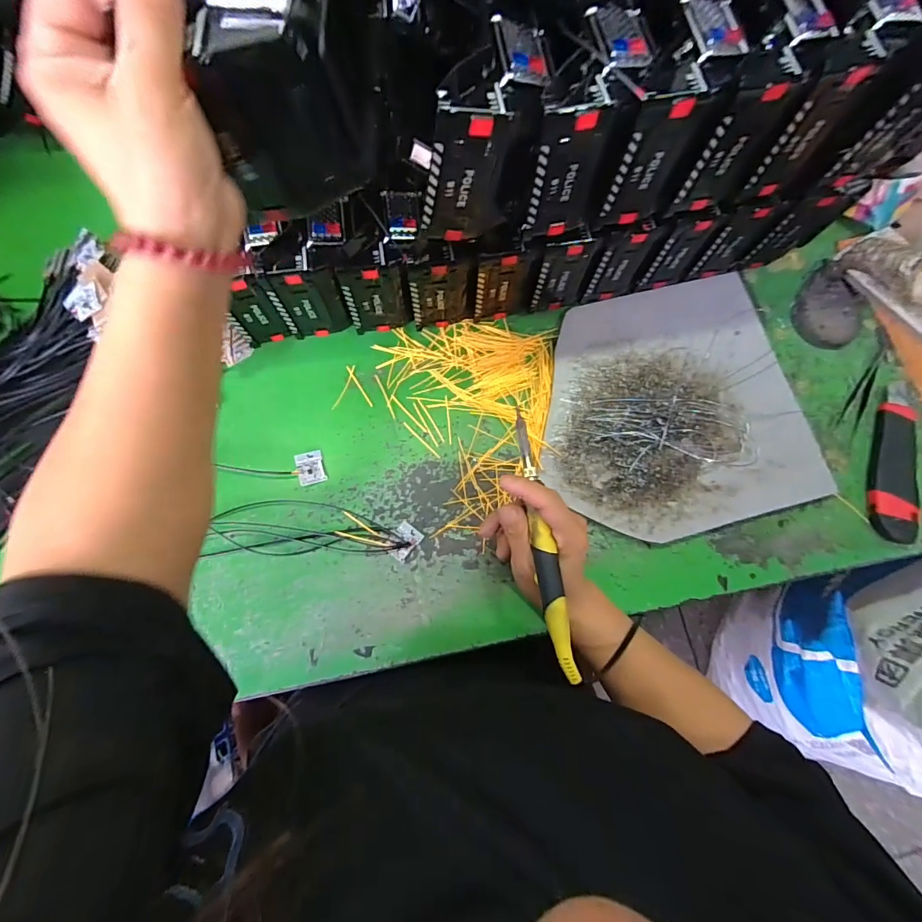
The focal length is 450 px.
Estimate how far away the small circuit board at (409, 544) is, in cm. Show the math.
Edge pixels: (415, 528), (392, 556)
Real size ≈ 3.5 cm
Size in pixels = √((415 - 392)² + (556 - 528)²) = 36 px
Depth = focal length × real size / size in pixels = 450 × 3.5 / 36 = 43.8 cm
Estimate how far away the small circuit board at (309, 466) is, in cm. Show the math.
Edge pixels: (307, 452), (314, 484)
Real size ≈ 3.3 cm
Size in pixels = √((314 - 307)² + (484 - 452)²) = 33 px
Depth = focal length × real size / size in pixels = 450 × 3.3 / 33 = 45.0 cm
